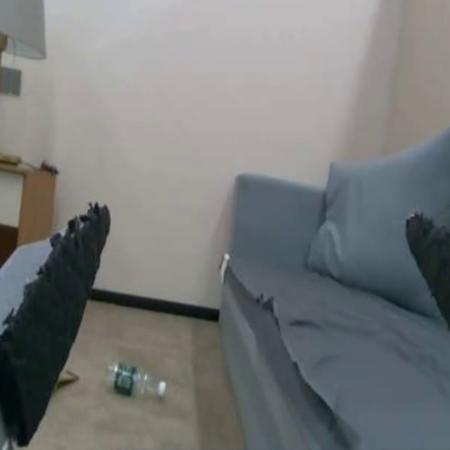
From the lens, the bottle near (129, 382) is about 1.058 m away.
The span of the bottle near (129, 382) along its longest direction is 0.178 m.
